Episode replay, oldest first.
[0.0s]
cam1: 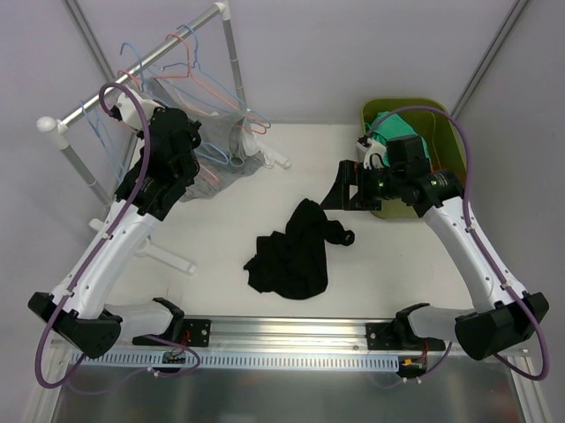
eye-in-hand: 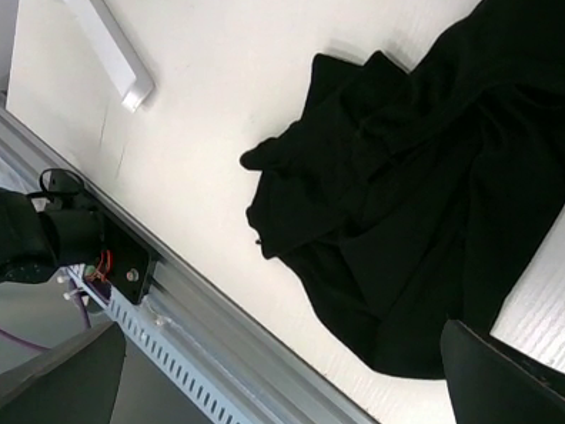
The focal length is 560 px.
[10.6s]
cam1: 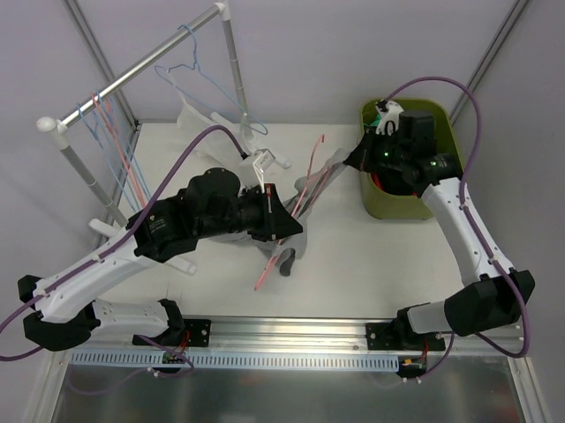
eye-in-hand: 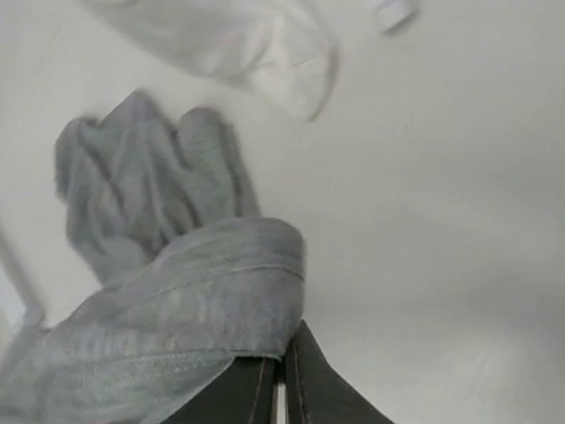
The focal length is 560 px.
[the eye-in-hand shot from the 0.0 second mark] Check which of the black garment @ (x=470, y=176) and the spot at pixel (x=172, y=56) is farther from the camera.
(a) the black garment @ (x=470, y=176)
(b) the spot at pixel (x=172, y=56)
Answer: (b)
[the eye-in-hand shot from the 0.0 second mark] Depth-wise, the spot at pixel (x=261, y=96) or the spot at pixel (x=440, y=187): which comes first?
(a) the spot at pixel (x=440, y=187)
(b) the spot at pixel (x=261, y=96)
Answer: (a)
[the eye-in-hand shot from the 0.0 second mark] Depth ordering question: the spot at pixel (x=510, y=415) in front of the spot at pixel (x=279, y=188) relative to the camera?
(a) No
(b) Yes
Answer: (b)
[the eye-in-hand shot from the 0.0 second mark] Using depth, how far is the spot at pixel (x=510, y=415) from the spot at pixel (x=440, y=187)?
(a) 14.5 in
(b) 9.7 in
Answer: (b)
